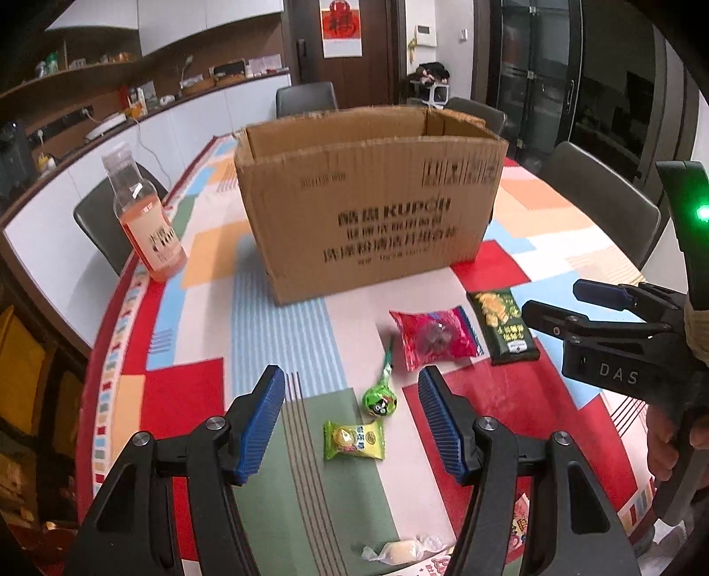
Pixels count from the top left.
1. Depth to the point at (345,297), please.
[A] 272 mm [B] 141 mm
[A]
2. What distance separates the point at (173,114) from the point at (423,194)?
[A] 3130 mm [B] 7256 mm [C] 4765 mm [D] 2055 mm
[D]
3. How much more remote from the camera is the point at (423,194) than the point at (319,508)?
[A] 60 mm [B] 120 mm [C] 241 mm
[A]
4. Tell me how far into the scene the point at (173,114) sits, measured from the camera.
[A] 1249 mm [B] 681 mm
[A]
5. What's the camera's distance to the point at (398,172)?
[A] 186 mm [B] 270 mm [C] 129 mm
[A]
